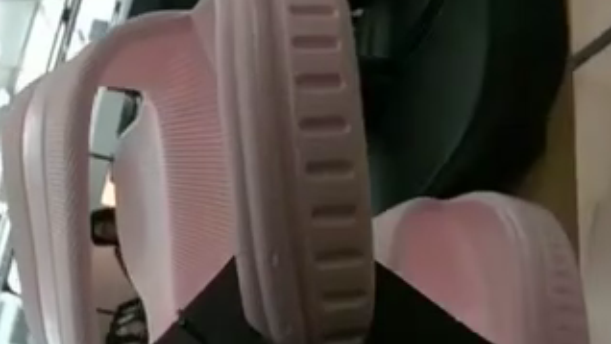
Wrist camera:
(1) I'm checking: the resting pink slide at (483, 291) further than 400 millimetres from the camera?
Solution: No
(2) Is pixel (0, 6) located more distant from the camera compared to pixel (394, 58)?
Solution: Yes
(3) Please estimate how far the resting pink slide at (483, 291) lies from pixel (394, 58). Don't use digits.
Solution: One hundred fifty-six millimetres
